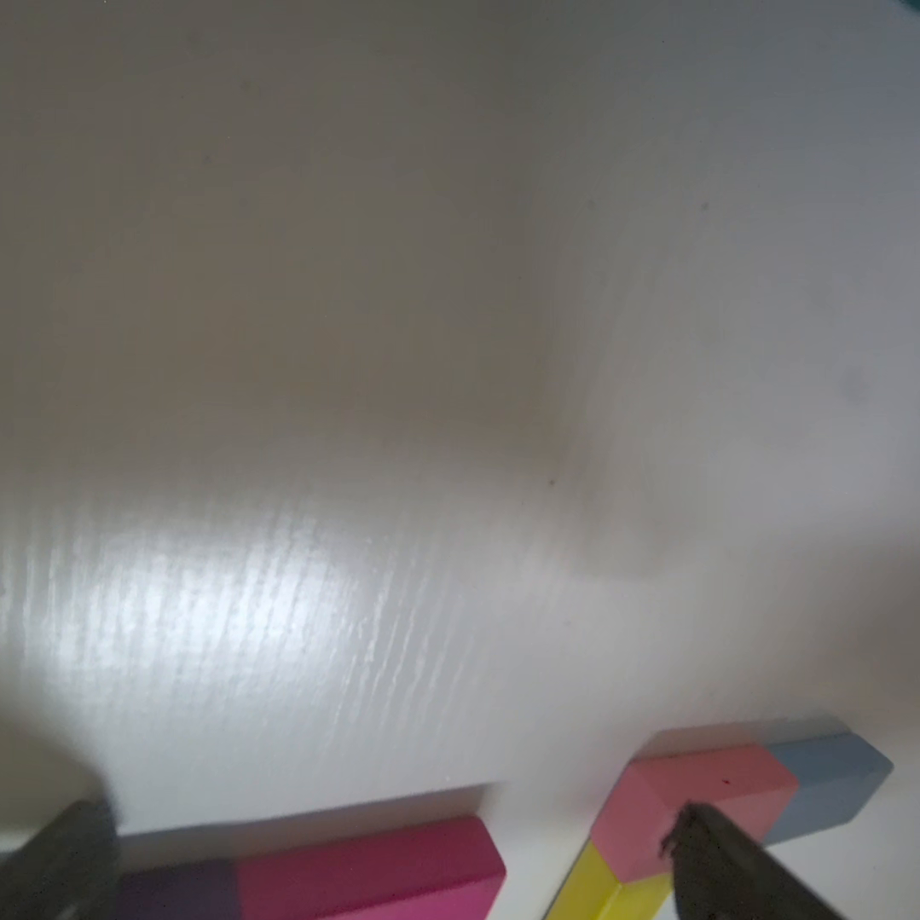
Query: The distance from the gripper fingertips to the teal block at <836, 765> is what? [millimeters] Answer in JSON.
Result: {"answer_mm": 172}
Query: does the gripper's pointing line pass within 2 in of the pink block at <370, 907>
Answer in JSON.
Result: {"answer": true}
